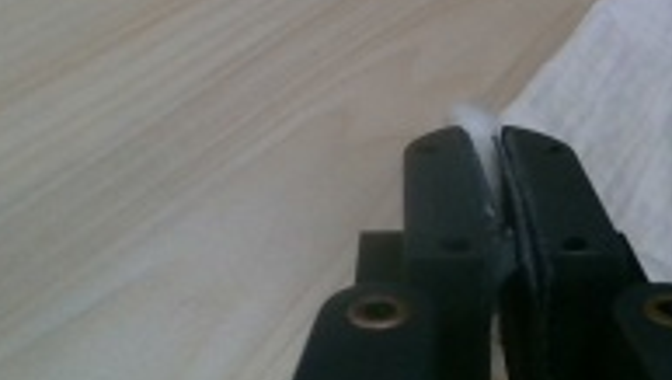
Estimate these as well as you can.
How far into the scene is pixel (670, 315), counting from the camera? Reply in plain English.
In camera coordinates, pixel (670, 315) has a depth of 6.9 cm.
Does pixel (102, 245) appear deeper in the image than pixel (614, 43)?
nope
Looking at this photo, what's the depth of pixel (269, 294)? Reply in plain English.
From the lens, pixel (269, 294) is about 20.3 cm away.
